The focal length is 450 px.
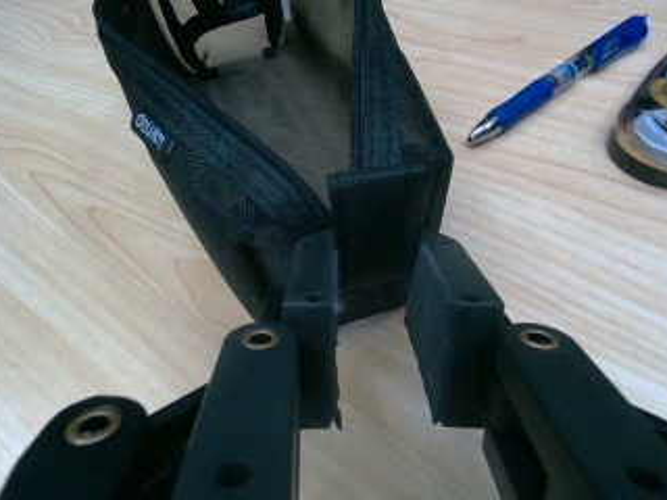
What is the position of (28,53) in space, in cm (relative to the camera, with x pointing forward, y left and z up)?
(31.1, 21.3, 13.8)

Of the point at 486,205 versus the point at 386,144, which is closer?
the point at 386,144

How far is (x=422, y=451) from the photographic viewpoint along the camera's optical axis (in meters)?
0.13

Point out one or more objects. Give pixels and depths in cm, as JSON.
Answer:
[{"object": "pouch", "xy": [284, 126], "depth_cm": 22.4}]

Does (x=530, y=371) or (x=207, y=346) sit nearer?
(x=530, y=371)

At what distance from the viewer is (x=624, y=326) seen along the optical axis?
14.8 cm

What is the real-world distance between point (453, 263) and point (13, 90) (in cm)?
31.3

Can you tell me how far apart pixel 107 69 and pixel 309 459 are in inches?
10.74

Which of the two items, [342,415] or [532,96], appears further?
[532,96]

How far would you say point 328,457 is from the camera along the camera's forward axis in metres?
0.13

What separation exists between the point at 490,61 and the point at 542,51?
0.03 meters

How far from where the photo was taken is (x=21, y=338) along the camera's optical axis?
0.16 m

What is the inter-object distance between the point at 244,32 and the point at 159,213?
0.415ft

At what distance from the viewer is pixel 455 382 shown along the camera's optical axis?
79 mm

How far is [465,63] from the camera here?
253 millimetres

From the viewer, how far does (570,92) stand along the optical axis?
22.8cm

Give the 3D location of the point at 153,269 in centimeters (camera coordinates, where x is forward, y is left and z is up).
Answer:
(17.9, 7.2, -0.8)

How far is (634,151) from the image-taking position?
0.19 meters
